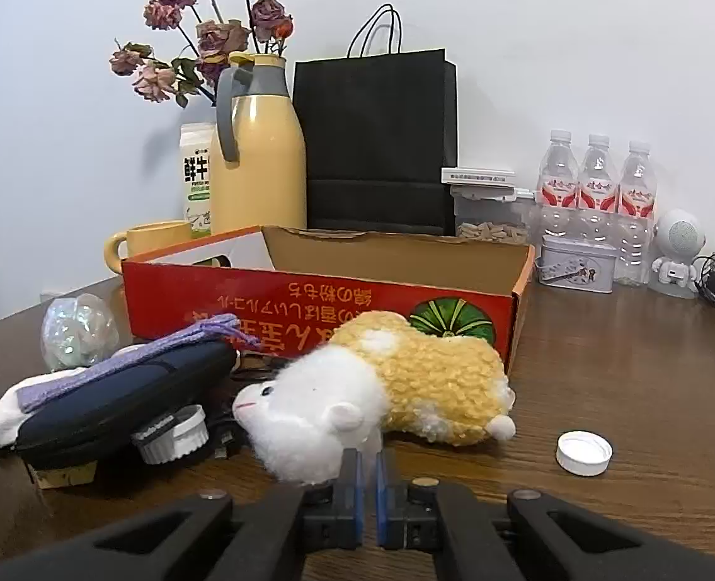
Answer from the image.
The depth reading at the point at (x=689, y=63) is 55.8 centimeters.
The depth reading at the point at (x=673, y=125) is 59.9 centimeters.
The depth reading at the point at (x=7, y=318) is 47.3 centimeters.
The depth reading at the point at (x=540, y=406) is 27.6 centimeters.
